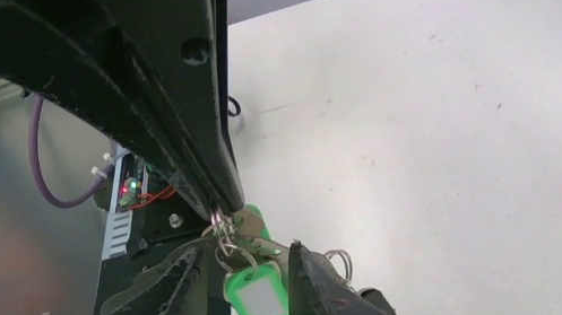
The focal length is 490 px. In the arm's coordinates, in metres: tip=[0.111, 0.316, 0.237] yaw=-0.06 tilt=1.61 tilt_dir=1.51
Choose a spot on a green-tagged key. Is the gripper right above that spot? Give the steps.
Green-tagged key: pixel (258, 303)
Where the gripper would land: (247, 255)
Error right in the picture ≈ -0.006 m (measured parallel to the ground, though from here the point appears right of the landing spot)
Error up in the picture ≈ 0.002 m
Picture right, in the arm's axes = (cos(yaw), sin(yaw)) = (cos(-0.06), sin(-0.06)) = (0.998, -0.060)
Picture up, in the arm's axes = (-sin(yaw), cos(yaw)) = (0.060, 0.998)
Move = error right × picture right + error up × picture up = -0.006 × (0.998, -0.060) + 0.002 × (0.060, 0.998) = (-0.006, 0.002) m
Goal = tip + move = (0.111, 0.316) + (-0.006, 0.002) = (0.105, 0.318) m
Length of the move = √((-0.006)² + 0.002²) = 0.006 m
Lined up (within 0.02 m)? 0.006 < 0.02, so yes
